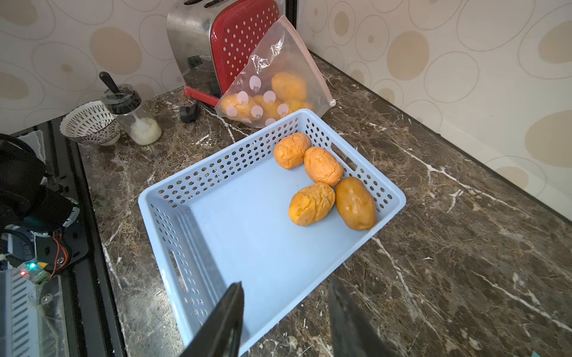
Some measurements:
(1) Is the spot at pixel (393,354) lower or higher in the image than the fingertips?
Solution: The spot at pixel (393,354) is lower in the image.
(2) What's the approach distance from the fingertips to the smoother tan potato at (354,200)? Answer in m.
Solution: Close to 0.221 m.
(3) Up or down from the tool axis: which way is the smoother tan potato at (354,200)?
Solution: The gripper should go down.
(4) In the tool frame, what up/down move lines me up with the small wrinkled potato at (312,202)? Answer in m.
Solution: It's 0.096 m down in the gripper's frame.
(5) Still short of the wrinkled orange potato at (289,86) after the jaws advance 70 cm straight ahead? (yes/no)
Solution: no
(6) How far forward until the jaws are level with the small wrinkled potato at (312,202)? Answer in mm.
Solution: Roughly 218 mm.
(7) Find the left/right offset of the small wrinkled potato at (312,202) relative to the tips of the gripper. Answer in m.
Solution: 0.044 m right, approximately.
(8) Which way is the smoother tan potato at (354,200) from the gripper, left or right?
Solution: Right, no doubt.
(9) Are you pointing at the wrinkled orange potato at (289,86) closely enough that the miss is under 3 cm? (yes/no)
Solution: no
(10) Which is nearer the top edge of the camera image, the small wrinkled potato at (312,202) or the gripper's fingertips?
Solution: The small wrinkled potato at (312,202) is nearer the top of the camera image than the gripper's fingertips.
